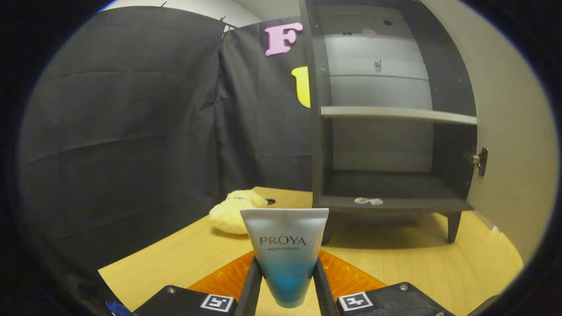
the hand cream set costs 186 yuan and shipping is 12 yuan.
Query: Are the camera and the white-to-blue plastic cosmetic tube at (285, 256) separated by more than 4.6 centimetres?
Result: yes
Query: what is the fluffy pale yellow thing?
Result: it looks like a soft plush toy.
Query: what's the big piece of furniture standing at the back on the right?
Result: an open cabinet with a shelf
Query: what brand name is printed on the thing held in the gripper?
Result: proya
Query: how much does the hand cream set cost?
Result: 186 yuan
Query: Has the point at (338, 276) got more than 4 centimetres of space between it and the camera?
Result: yes
